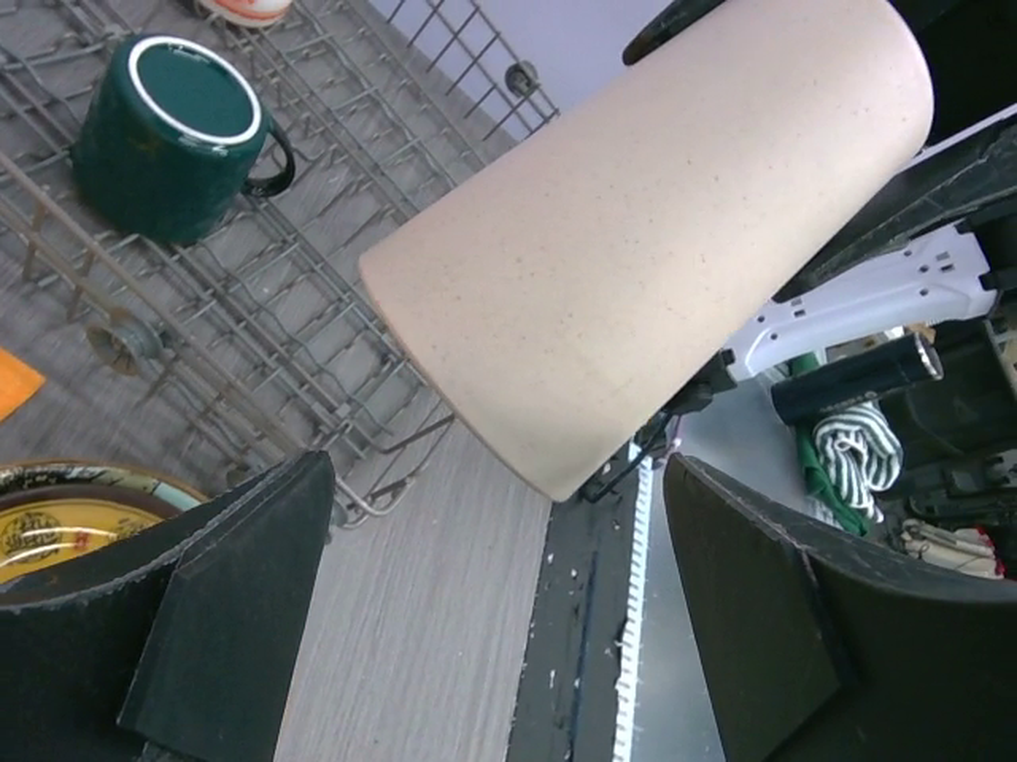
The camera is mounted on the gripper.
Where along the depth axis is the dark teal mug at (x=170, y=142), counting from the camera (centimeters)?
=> 32.3 centimeters
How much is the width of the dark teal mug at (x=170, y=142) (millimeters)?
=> 118 millimeters
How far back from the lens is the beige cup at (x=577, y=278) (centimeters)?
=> 12.0 centimeters
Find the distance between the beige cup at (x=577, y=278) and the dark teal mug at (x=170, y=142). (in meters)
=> 0.298 meters
